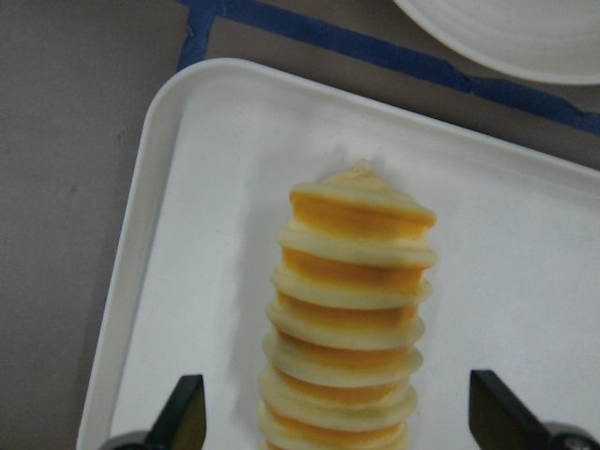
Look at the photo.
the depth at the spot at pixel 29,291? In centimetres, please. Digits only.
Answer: 19.8
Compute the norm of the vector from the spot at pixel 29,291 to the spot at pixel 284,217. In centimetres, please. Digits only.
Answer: 12.3
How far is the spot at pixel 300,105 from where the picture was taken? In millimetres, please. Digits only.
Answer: 179
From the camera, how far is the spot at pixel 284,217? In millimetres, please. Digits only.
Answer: 189
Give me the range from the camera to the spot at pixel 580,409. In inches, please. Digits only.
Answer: 8.3
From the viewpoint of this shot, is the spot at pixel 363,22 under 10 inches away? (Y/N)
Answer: Y
